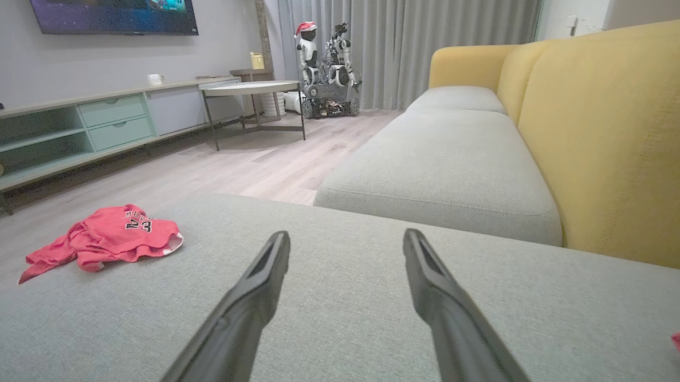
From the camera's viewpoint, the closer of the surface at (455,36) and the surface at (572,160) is the surface at (572,160).
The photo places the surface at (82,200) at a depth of 62 inches.
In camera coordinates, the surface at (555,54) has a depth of 39 inches.
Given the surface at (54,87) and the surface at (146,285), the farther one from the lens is the surface at (54,87).
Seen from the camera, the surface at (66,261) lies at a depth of 17 inches.
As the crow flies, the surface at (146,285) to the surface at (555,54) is 52 inches.
